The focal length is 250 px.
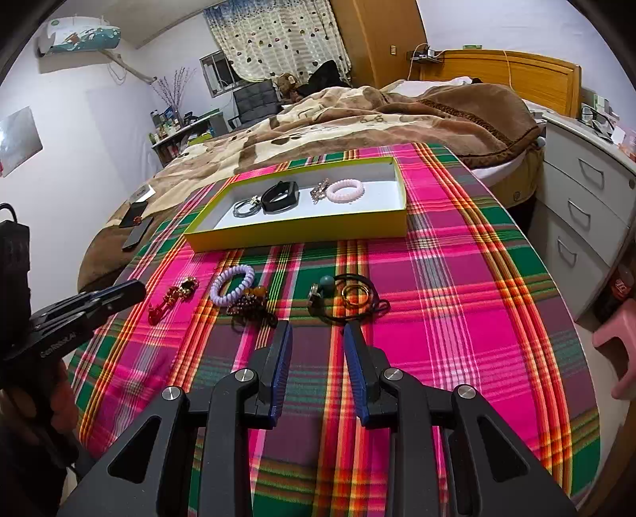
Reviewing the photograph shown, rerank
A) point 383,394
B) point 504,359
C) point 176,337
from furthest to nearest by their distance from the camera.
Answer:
1. point 176,337
2. point 504,359
3. point 383,394

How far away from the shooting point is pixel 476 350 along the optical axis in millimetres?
137

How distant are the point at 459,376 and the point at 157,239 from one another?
0.49 m

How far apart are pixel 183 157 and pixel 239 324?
1458mm

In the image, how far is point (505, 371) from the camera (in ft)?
0.39

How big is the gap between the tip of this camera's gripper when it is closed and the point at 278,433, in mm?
75

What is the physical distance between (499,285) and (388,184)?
0.695 feet

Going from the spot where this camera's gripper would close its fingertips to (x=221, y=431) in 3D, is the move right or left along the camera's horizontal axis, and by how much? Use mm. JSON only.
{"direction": "left", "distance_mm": 27}

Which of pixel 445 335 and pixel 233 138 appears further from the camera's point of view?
pixel 233 138

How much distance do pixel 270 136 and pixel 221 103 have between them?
1900 mm

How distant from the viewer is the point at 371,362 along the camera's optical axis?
0.09 metres

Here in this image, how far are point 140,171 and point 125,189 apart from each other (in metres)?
0.32

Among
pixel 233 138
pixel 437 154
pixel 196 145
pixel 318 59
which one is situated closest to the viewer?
pixel 437 154

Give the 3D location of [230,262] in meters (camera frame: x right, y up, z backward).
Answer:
(-0.102, 0.005, -0.279)

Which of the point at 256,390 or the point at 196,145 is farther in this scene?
the point at 196,145

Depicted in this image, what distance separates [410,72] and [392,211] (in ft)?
6.30

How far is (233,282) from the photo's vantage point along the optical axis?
25.2 centimetres

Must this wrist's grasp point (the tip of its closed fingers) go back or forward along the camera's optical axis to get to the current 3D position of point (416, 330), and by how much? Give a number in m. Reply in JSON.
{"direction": "forward", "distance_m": 0.034}

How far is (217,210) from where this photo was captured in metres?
0.37

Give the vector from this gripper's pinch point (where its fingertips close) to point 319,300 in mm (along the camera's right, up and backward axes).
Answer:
(1, 9, -74)

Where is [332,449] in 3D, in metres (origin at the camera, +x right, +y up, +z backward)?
(0.010, -0.109, -0.117)

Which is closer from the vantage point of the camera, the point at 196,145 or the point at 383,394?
the point at 383,394

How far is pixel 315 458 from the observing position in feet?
0.38

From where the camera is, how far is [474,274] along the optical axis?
7.16 inches

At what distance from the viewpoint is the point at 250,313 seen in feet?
0.65

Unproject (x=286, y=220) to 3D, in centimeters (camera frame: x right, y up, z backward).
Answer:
(-3.1, 4.8, -25.0)

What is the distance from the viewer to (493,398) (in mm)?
109
